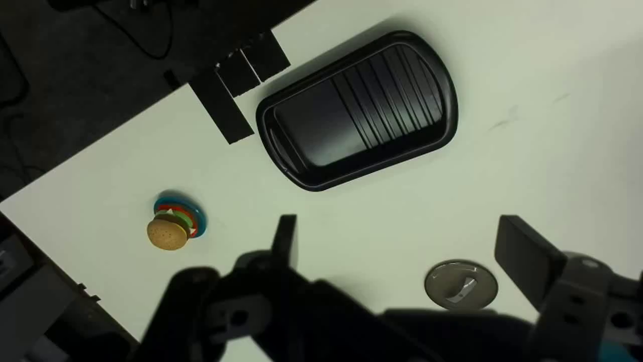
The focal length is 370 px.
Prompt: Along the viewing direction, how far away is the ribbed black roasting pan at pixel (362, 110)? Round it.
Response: 48cm

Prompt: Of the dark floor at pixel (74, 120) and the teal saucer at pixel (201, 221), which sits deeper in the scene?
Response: The dark floor

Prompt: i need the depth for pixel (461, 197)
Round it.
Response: 52cm

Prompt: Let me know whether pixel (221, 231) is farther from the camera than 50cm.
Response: Yes

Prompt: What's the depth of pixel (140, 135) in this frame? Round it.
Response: 60cm

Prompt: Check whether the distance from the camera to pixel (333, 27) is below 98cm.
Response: Yes

